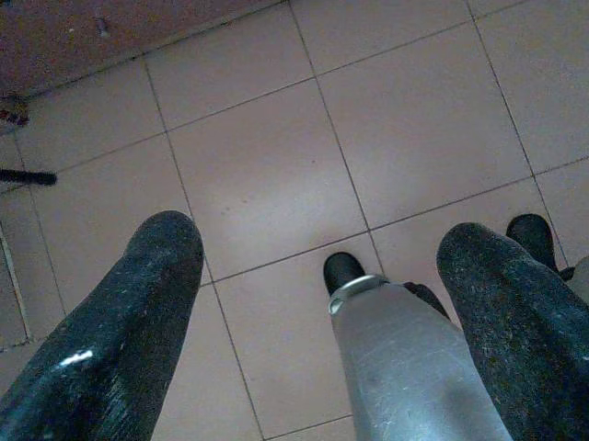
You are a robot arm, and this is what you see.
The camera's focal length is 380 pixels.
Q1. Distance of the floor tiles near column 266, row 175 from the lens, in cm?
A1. 65.6

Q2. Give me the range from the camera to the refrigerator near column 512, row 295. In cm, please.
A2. refrigerator not visible

